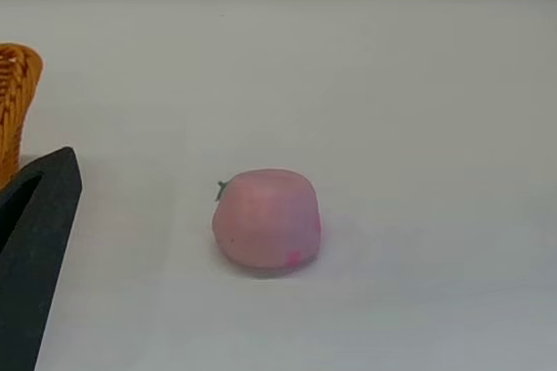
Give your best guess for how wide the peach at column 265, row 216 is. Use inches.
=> 2.5 inches
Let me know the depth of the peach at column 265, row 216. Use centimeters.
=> 38.2 centimeters
